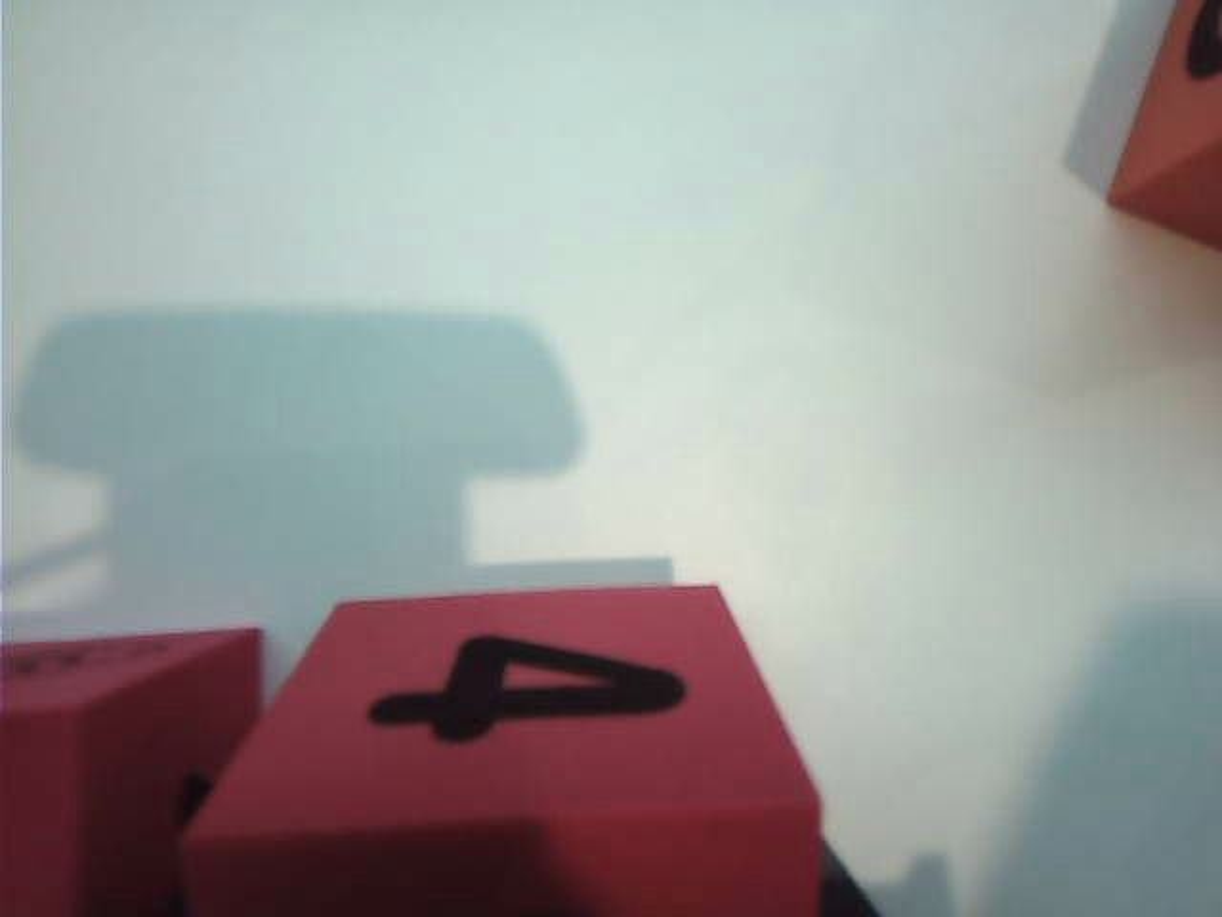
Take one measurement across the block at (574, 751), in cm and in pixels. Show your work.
Real span ≈ 5.0 cm
Edges: (241, 751), (797, 751)
Span in pixels = 797 - 241 = 556 px
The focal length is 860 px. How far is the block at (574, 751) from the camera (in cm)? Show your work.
Depth = focal length · real span / span in pixels = 860 · 5.0 / 556 = 7.7 cm
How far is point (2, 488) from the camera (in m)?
0.133
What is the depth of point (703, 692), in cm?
8.8
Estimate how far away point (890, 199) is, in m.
0.144
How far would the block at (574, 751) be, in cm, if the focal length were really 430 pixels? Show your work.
Depth = focal length · real span / span in pixels = 430 · 5.0 / 556 = 3.9 cm
